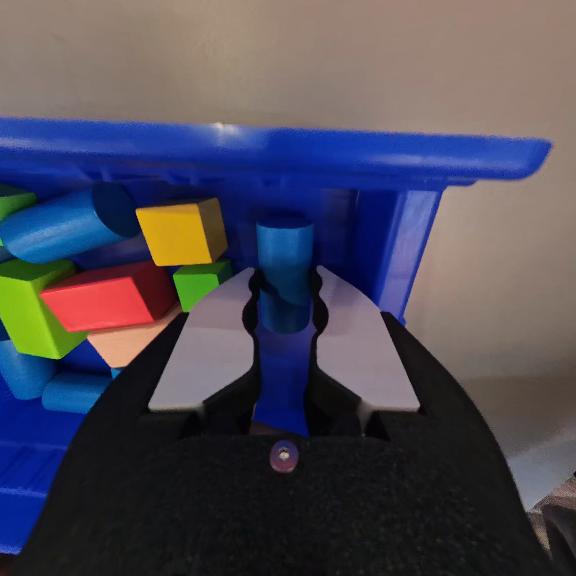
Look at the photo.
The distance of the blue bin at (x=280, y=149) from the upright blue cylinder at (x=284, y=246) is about 73 millimeters.
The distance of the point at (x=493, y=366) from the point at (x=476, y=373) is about 12 millimeters.
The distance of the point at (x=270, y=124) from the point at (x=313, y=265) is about 77 millimeters.
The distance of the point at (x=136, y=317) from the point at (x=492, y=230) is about 208 millimeters.
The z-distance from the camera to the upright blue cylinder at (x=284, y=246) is 115 millimeters.
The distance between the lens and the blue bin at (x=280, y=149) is 42 millimeters.
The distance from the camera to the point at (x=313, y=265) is 149 millimeters.
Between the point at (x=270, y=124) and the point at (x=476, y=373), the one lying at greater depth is the point at (x=476, y=373).
